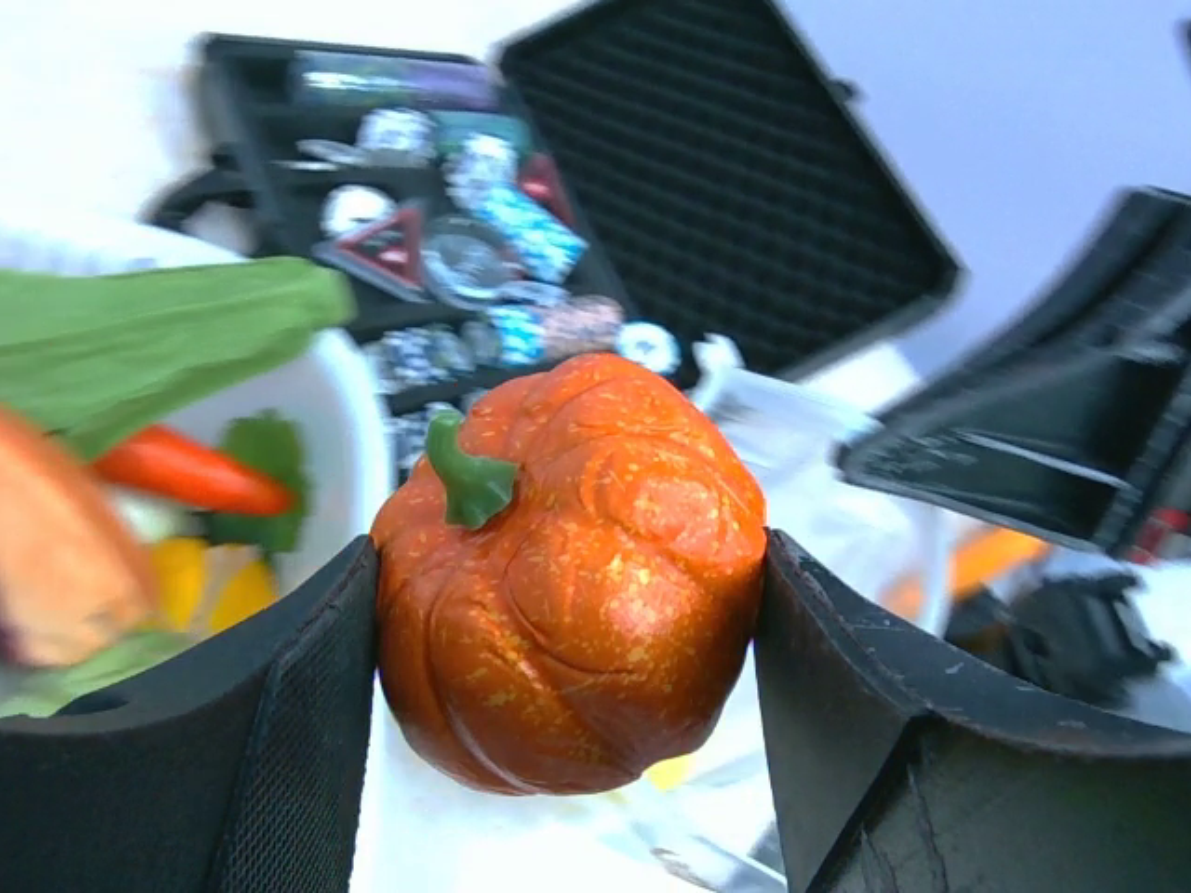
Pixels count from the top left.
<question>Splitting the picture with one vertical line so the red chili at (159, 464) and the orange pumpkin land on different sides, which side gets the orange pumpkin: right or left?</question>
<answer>Right</answer>
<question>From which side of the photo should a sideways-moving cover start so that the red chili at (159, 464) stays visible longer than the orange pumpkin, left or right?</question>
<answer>Right</answer>
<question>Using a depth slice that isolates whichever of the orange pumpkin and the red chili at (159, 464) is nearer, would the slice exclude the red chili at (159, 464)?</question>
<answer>Yes</answer>
